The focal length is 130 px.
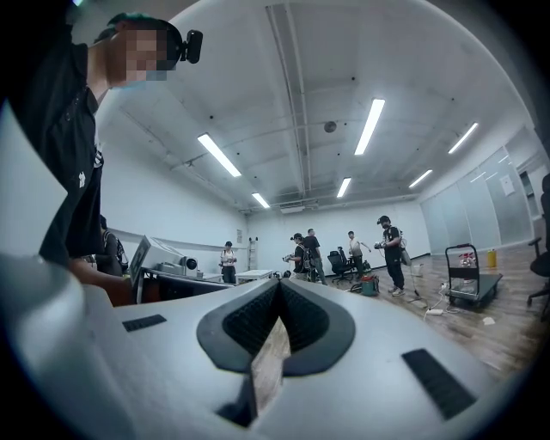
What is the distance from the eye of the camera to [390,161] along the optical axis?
3528 mm

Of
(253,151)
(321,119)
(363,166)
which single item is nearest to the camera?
(321,119)

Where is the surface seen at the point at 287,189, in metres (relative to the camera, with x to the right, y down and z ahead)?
(0.316, -0.979, 4.786)

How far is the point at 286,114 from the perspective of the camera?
2.054 m

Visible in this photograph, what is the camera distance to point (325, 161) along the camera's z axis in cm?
360.1

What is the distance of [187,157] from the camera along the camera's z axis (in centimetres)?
260.0

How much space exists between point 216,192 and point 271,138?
247.0cm

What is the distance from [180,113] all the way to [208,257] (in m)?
3.636

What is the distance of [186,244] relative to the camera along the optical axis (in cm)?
282.1

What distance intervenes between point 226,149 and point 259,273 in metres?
2.883

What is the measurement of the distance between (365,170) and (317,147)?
2388 millimetres

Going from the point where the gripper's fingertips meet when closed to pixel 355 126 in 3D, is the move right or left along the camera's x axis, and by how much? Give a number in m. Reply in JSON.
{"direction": "right", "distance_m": 1.807}

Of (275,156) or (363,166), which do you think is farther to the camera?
(363,166)

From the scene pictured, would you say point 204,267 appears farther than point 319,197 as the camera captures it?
No

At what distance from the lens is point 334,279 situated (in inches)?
162.02

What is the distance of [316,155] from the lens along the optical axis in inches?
131.48

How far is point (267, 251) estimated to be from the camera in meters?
5.573

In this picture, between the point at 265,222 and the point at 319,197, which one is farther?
the point at 265,222

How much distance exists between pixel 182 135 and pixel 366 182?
6247 millimetres

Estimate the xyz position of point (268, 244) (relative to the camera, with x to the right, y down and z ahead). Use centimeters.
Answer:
(-46.2, 127.6, 565.3)

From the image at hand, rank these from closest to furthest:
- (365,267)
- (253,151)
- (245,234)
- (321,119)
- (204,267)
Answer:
(321,119), (253,151), (204,267), (365,267), (245,234)

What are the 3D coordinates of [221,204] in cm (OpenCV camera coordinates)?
(-205.1, -38.1, 438.6)

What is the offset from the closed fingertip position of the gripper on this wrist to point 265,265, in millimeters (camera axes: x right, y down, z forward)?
(-559, 2097, 5316)

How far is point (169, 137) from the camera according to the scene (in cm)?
195.6

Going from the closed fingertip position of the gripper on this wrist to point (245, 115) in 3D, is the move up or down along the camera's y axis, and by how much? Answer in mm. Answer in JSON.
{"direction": "up", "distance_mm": 1871}

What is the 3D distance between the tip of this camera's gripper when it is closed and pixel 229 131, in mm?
2908

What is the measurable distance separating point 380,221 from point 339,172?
7.974 feet
